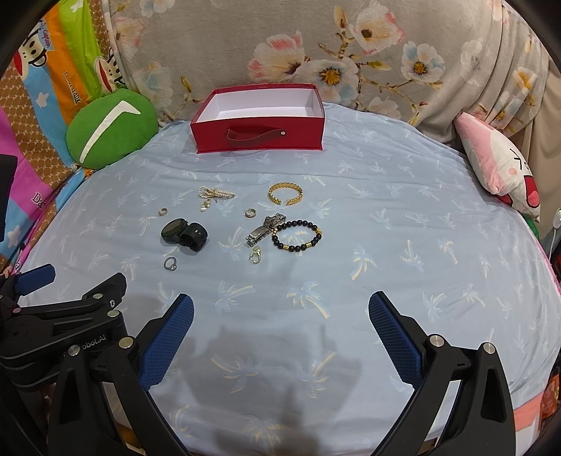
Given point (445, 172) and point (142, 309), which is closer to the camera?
point (142, 309)

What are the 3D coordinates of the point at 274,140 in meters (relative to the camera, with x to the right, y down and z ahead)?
(-0.019, -0.231, 0.489)

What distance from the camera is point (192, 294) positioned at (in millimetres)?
247

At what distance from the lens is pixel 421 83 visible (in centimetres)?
47.0

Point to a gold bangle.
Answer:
(285,194)

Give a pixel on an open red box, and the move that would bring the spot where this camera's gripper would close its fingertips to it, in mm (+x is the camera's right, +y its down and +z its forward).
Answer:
[258,123], offset (-54, -294, 320)

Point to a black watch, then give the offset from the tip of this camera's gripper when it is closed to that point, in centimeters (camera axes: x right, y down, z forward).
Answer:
(184, 234), offset (-13.6, -3.8, 15.1)

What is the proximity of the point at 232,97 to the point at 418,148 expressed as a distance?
61.4cm

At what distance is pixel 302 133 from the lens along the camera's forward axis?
0.470m

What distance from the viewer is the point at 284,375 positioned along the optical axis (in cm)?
18.5

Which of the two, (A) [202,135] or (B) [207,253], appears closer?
(B) [207,253]

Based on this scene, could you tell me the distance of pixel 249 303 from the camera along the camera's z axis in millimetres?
241

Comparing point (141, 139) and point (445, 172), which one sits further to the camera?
point (141, 139)

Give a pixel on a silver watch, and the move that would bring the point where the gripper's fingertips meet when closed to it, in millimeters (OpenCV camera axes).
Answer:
(264, 230), offset (-26, -44, 180)

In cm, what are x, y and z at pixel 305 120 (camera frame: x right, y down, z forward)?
(5.4, -26.0, 44.0)

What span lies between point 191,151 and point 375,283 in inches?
21.13

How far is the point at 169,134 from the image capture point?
1.916 feet

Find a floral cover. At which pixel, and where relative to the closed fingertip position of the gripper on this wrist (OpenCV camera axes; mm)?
(351,56), offset (207, -576, 334)

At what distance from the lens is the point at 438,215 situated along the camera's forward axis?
34.9 centimetres

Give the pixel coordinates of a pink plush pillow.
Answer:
(498, 165)

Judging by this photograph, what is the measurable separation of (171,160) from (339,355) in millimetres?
563

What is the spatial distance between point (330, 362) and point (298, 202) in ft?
0.830

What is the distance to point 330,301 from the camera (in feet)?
0.796
